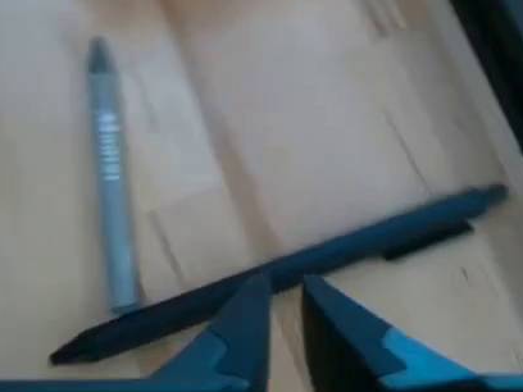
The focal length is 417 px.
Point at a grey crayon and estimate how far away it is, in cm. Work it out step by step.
Pixel: (109, 182)
Edge pixels: (98, 38), (126, 312)
Span in the image = sqrt((126 - 98)^2 + (312 - 38)^2) = 275 px
Physical span: about 9.1 cm
Depth = focal length * physical span / span in the image = 417 * 9.1 / 275 = 13.8 cm
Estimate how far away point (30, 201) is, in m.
0.13
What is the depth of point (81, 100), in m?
0.14
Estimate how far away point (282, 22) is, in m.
0.14
